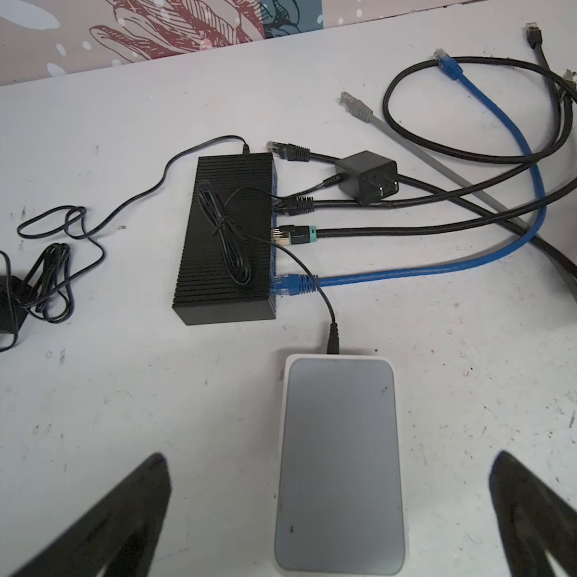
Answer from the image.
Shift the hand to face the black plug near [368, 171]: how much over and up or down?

right by 3.8 centimetres, then up by 4.4 centimetres

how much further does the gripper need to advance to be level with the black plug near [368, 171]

21.5 centimetres

